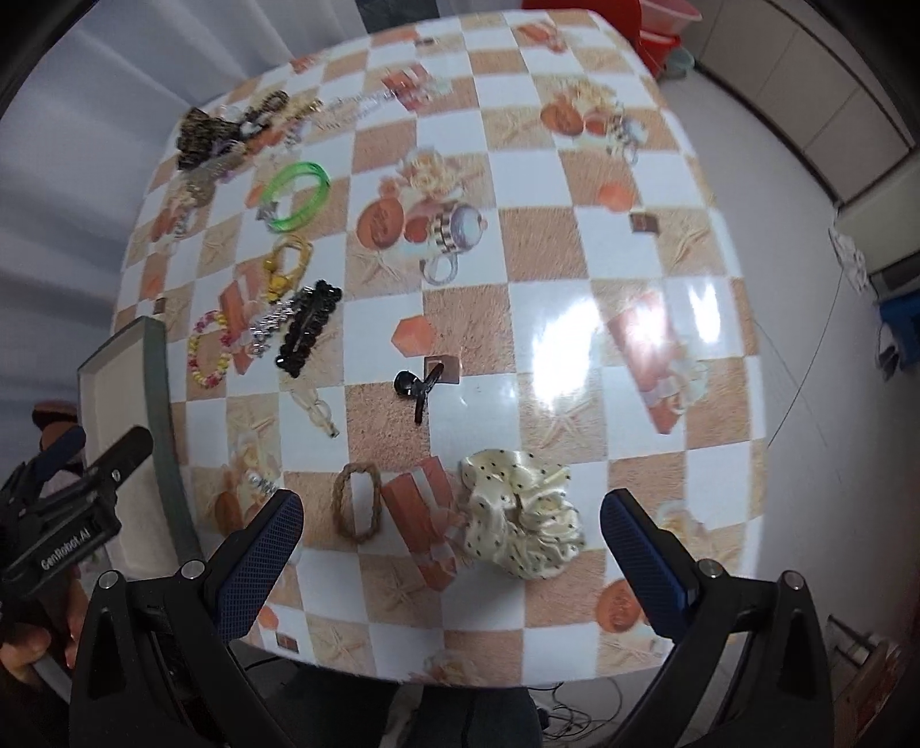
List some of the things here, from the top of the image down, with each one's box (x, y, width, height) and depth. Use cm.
1. silver bracelet: [313, 89, 84, 42], 28.5 cm
2. green bracelet: [256, 162, 74, 71], 29.0 cm
3. yellow bracelet: [263, 234, 50, 70], 27.2 cm
4. black hair clip: [275, 280, 67, 98], 26.4 cm
5. silver bracelet: [248, 287, 65, 71], 27.9 cm
6. pink yellow beaded bracelet: [187, 311, 45, 77], 28.5 cm
7. black hair clip: [393, 362, 51, 63], 25.1 cm
8. cream polka dot scrunchie: [460, 449, 125, 130], 21.3 cm
9. brown hair tie: [332, 462, 50, 82], 25.6 cm

